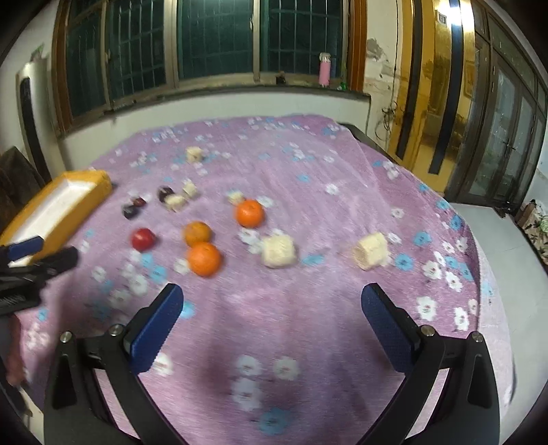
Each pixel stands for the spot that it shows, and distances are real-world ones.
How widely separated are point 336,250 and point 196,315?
153 mm

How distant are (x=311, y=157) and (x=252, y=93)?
1.035 metres

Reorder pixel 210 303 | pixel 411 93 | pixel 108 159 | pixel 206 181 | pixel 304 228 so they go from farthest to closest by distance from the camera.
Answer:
pixel 411 93 > pixel 108 159 > pixel 206 181 > pixel 304 228 > pixel 210 303

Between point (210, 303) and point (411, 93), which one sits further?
point (411, 93)

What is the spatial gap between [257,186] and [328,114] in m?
1.177

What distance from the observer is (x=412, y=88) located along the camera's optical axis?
0.894m

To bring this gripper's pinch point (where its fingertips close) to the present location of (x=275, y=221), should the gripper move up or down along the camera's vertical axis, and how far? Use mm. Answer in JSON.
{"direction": "up", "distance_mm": 41}

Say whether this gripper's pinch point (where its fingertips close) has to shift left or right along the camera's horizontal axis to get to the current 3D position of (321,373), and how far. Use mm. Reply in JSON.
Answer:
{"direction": "right", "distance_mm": 35}

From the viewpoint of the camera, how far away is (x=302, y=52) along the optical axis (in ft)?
3.587

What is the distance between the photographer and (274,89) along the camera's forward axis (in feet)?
3.656

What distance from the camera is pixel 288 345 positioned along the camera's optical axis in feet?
0.466

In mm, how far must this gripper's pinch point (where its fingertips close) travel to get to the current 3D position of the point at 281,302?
54

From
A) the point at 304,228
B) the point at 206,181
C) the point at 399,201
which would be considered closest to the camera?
the point at 304,228

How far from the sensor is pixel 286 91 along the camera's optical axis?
3.683 ft

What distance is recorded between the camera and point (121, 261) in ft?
0.675

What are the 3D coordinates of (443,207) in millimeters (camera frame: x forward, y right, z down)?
(243, 264, -28)

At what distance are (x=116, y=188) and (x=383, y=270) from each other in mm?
476

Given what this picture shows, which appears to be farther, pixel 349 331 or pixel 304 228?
pixel 304 228

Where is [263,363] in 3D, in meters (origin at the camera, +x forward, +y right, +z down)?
(0.131, -0.006, 0.101)

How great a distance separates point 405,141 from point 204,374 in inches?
60.17

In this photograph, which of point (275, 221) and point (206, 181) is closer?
point (275, 221)

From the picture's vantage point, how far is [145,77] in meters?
1.127

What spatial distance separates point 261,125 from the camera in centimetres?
59.4

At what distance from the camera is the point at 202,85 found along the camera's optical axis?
113.5 cm

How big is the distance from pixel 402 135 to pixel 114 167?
1.546 meters

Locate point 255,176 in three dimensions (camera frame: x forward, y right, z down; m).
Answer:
(0.342, -0.027, -0.081)

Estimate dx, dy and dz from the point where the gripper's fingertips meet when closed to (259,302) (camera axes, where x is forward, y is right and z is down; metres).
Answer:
(0.046, -0.012, 0.030)
